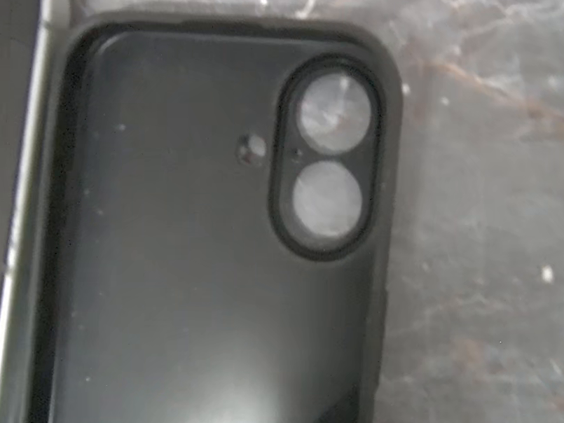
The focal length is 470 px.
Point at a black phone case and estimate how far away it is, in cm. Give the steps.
Location: (211, 342)
Endpoints: (42, 314), (380, 343)
Size in the image = sqrt((380 - 42)^2 + (343 - 314)^2) = 339 px
True size: about 7.6 cm
Distance from the camera = focal length * true size / size in the image = 470 * 7.6 / 339 = 10.5 cm
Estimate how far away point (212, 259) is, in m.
0.103
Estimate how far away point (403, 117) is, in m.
0.101
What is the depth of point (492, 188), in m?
0.099
